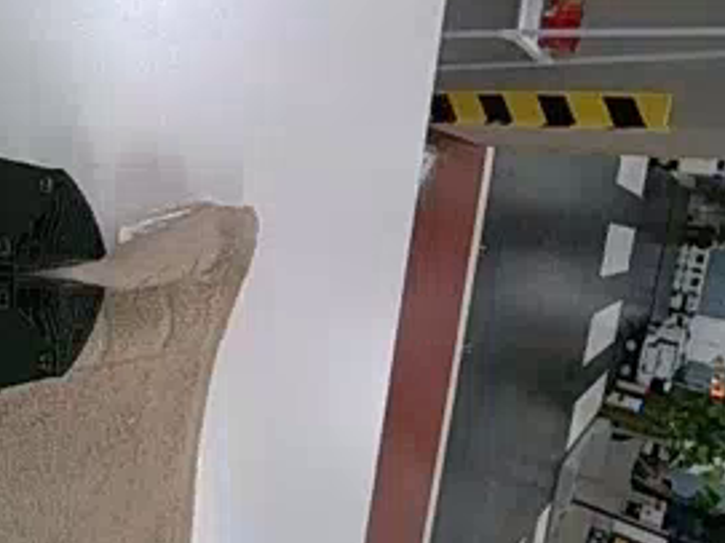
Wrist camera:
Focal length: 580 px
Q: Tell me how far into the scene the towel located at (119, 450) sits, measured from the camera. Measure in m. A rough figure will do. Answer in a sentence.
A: Its depth is about 0.2m.
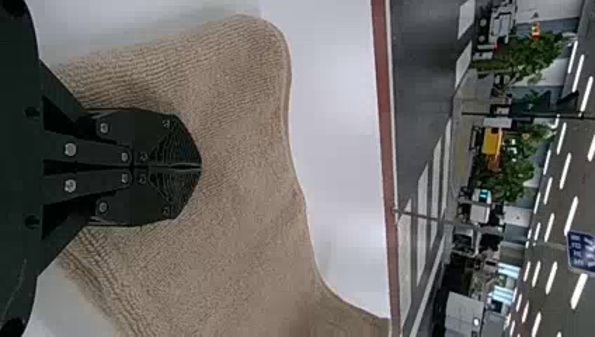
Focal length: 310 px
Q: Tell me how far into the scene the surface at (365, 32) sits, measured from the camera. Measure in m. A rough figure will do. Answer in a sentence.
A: Its depth is about 0.4m.
